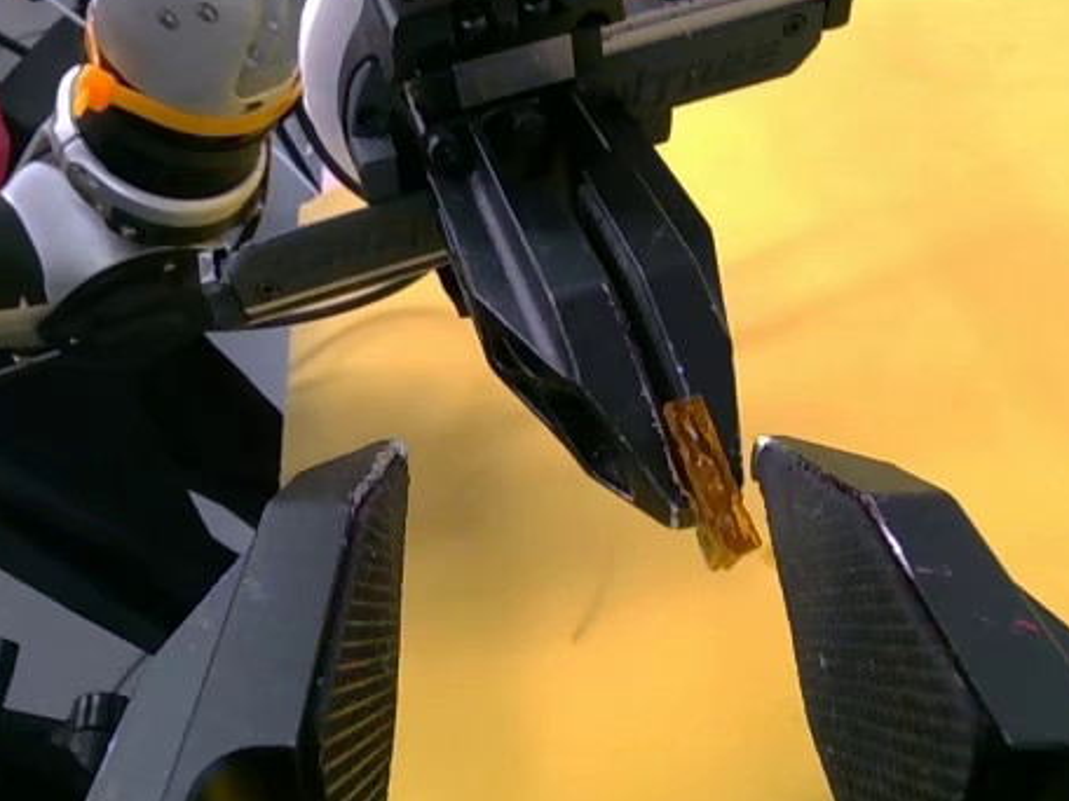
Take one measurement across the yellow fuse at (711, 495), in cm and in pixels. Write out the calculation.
True size ~ 2.0 cm
Edge pixels: (673, 400), (738, 561)
Size in the image = sqrt((738 - 673)**2 + (561 - 400)**2) = 174 px
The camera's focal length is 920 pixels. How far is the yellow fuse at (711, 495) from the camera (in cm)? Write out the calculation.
Depth = focal length * true size / size in the image = 920 * 2.0 / 174 = 10.6 cm
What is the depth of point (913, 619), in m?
0.066
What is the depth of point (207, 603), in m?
0.068
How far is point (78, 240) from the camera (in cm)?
30.8
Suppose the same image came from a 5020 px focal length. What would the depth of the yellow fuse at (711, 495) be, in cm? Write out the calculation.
Depth = focal length * true size / size in the image = 5020 * 2.0 / 174 = 57.7 cm
